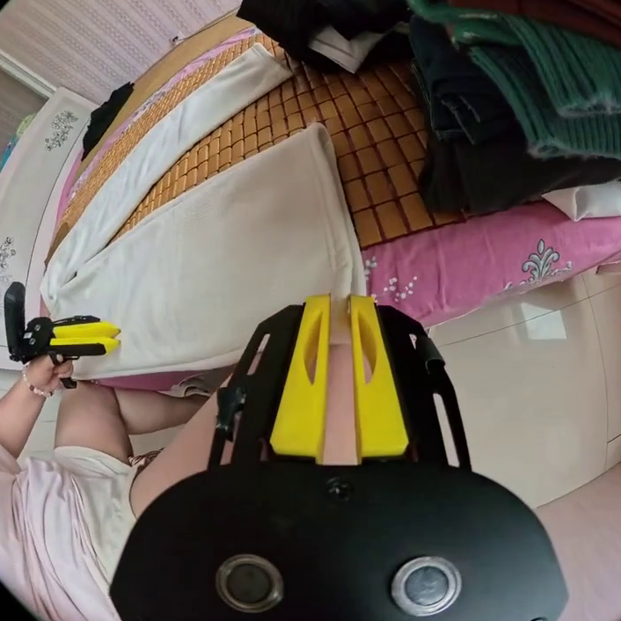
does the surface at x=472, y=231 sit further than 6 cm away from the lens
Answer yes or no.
yes

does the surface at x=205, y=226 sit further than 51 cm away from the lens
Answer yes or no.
no

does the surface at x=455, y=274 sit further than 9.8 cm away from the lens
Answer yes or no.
yes

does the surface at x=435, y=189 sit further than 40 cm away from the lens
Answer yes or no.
no

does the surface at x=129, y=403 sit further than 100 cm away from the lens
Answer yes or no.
no

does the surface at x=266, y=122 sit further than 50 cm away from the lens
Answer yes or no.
no

